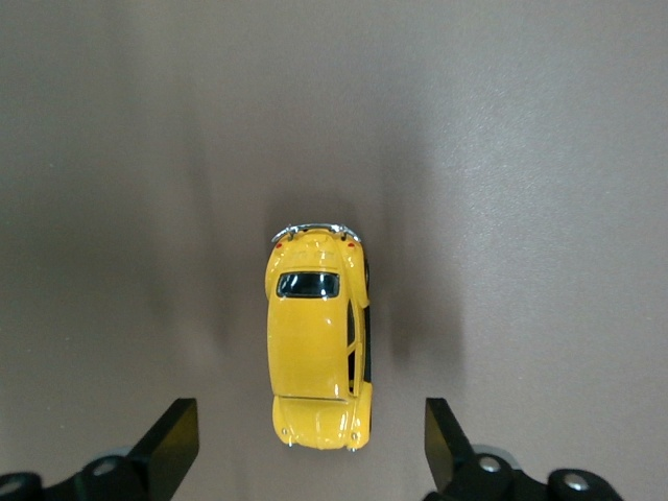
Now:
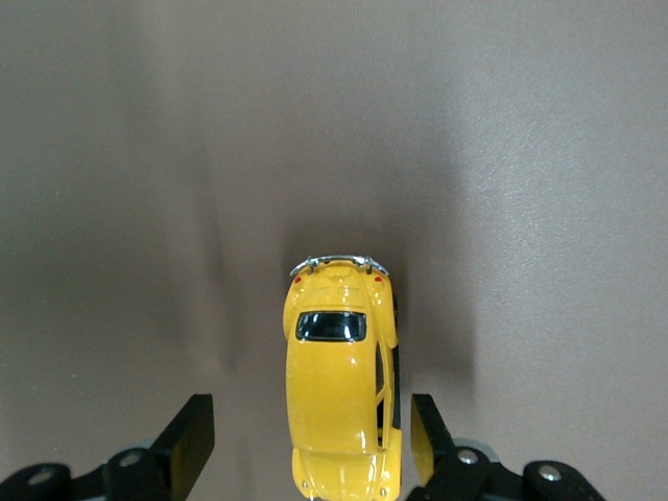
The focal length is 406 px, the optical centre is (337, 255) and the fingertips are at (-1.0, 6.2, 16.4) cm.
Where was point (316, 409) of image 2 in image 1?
[293, 358]
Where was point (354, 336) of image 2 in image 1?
[328, 293]
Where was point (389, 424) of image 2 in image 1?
[360, 375]
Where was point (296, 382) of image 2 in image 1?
[277, 335]
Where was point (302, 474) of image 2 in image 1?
[281, 422]
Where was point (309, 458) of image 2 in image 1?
[288, 406]
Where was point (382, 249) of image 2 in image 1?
[356, 220]
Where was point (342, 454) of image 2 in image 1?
[317, 399]
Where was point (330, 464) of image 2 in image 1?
[307, 411]
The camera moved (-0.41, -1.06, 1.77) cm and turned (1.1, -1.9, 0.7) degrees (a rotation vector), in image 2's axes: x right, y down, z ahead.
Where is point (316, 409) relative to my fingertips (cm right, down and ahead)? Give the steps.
Match in image 1: (293, 358)
Lens distortion: small
Corrected for the turn = (293, 358) rotated by (-1.1, 1.9, -0.7) degrees = (308, 366)
Disparity in y = 366 - 409 = -43 px
Pixels from centre = 366 - 255 = 111 px
Depth = (focal length * move down - pixels from centre * move ahead) / disparity = (406 * (-1.06) - 111 * 1.77) / (-43) = (-430.36 - 196.47) / (-43) = -626.83 / (-43) = 14.6 cm
Right of the camera = (x - centre x) * depth / focal length = (316 - 337) * 14.6 / 406 = -0.8 cm
Down from the camera = (y - centre y) * depth / focal length = (409 - 255) * 14.6 / 406 = 5.5 cm
Offset = (right, down, depth) - fingertips = (-0.8, 5.5, 14.6) - (-1.0, 6.2, 16.4) = (0.2, -0.7, -1.8) cm
If I closed now, would that point be between the fingertips? yes
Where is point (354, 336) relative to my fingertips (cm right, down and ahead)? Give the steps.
Match in image 1: (328, 293)
Lens distortion: small
Corrected for the turn = (328, 293) rotated by (-1.1, 1.9, -0.7) degrees = (342, 301)
Disparity in y = 301 - 336 = -35 px
Pixels from centre = 301 - 255 = 46 px
Depth = (focal length * move down - pixels from centre * move ahead) / disparity = (406 * (-1.06) - 46 * 1.77) / (-35) = (-430.36 - 81.42) / (-35) = -511.78 / (-35) = 14.6 cm
Right of the camera = (x - centre x) * depth / focal length = (354 - 337) * 14.6 / 406 = 0.6 cm
Down from the camera = (y - centre y) * depth / focal length = (336 - 255) * 14.6 / 406 = 2.9 cm
Offset = (right, down, depth) - fingertips = (0.6, 2.9, 14.6) - (-1.0, 6.2, 16.4) = (1.6, -3.3, -1.8) cm
If I closed now, would that point be between the fingertips? no
